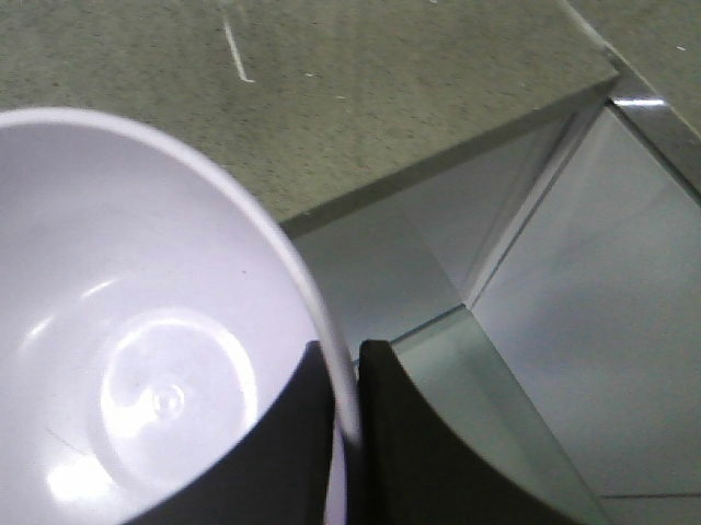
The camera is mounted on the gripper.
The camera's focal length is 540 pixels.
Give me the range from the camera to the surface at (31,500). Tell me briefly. Its depth is about 0.148 m.
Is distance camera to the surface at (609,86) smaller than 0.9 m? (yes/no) yes
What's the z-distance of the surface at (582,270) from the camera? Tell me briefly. I'd say 0.655 m.
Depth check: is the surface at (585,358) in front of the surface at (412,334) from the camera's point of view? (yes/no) yes
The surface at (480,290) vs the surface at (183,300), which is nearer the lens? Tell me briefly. The nearer one is the surface at (183,300).
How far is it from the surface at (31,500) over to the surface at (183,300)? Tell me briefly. It comes to 0.066 m.
